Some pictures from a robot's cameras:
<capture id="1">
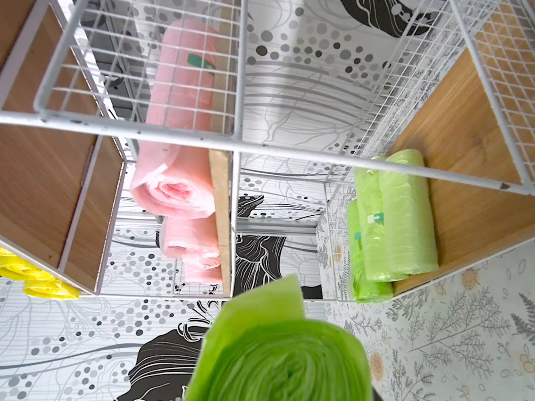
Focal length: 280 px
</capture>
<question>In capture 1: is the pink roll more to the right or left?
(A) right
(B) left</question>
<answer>(B) left</answer>
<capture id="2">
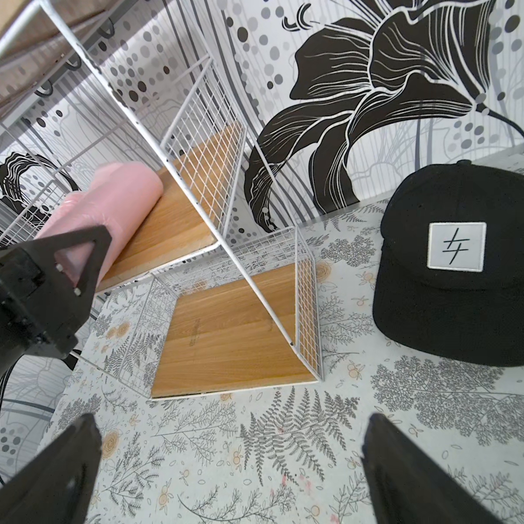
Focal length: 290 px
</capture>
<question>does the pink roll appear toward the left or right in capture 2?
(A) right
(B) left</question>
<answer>(B) left</answer>
